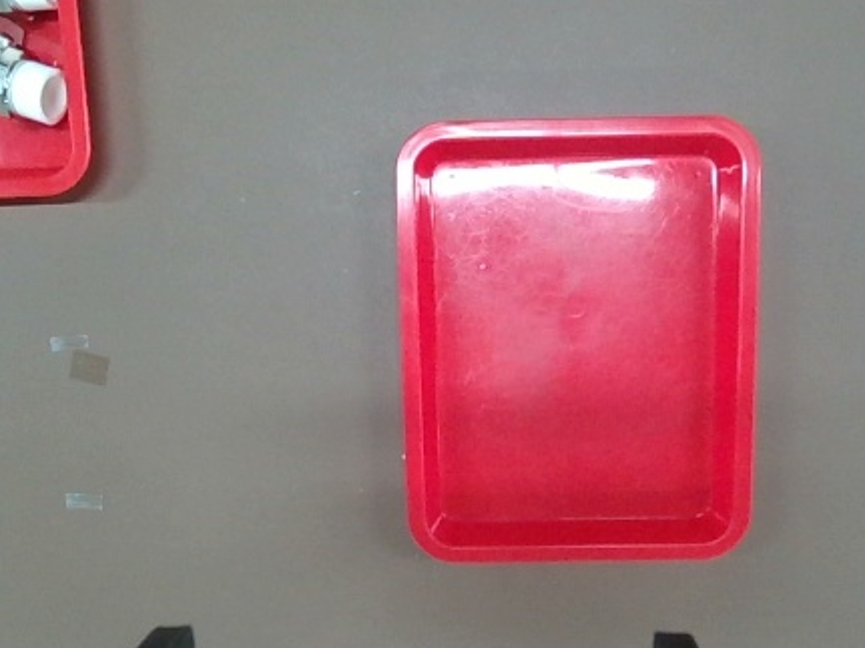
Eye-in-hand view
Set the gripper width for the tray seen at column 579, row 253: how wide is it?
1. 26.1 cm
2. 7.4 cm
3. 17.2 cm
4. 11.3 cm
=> 1
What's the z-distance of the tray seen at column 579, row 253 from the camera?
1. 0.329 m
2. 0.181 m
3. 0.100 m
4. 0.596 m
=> 4
